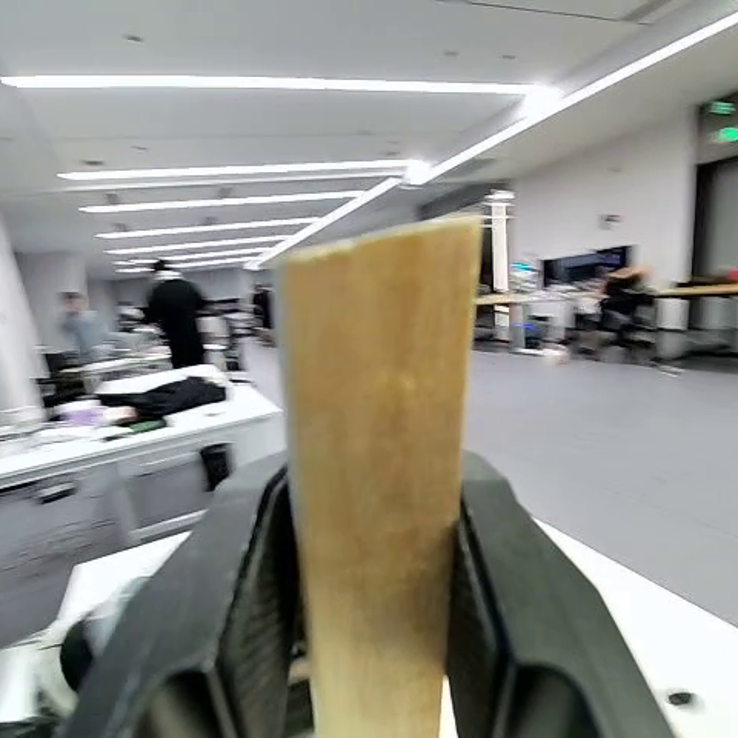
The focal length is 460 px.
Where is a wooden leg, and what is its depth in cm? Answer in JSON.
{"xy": [377, 311], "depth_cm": 5.7}
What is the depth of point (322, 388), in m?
0.061
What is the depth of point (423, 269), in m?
0.055
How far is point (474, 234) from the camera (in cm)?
5.6
